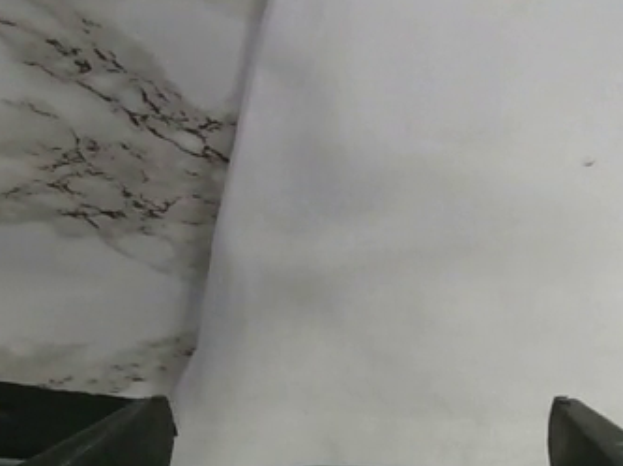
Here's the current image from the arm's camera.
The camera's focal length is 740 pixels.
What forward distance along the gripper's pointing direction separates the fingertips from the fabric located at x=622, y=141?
9.2 centimeters
